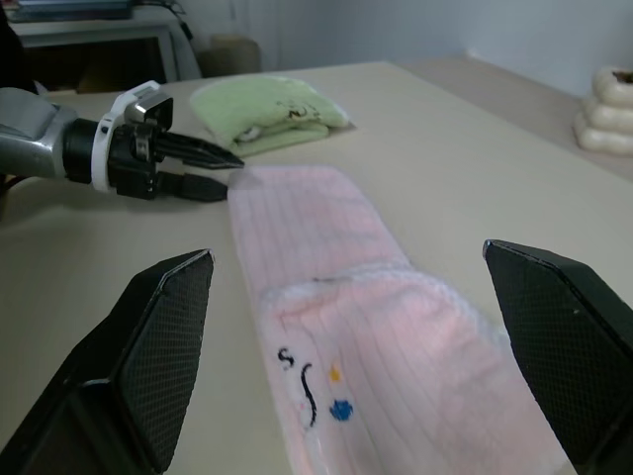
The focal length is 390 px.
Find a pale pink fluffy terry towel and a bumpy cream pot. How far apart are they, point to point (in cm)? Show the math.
Pale pink fluffy terry towel: pixel (330, 317), depth ≈ 25.7 cm
Bumpy cream pot: pixel (609, 110), depth ≈ 45.1 cm
Offset in the image plane ≈ 38.9 cm
Depth offset = 45.1 − 25.7 = 19.4 cm
Distance = √(offset in the image plane² + depth offset²) = √(38.9² + 19.4²) = 43.5 cm
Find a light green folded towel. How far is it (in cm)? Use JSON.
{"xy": [266, 110], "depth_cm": 43.3}
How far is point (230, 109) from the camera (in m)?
0.434
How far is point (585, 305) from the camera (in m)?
0.066
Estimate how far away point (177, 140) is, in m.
0.325
